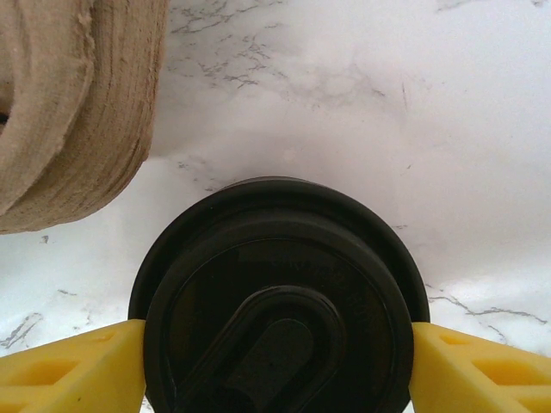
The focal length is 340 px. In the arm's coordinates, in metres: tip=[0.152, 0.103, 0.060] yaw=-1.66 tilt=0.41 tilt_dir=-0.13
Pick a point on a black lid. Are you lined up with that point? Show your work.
Black lid: pixel (275, 292)
Spot straight below the gripper: (277, 338)
Error right in the image ≈ 0.000 m
Error up in the image ≈ 0.015 m
Image right, in the arm's axes = (cos(yaw), sin(yaw)) = (cos(-1.66), sin(-1.66)) = (-0.089, -0.996)
Image up, in the arm's axes = (-sin(yaw), cos(yaw)) = (0.996, -0.089)
Move = error right × image right + error up × image up = 0.000 × (-0.089, -0.996) + 0.015 × (0.996, -0.089) = (0.015, -0.001) m
Goal = tip + move = (0.152, 0.103) + (0.015, -0.001) = (0.167, 0.102) m
Length of the move = √(0.015² + (-0.001)²) = 0.015 m
Lined up (within 0.02 m)? 0.015 < 0.02, so yes
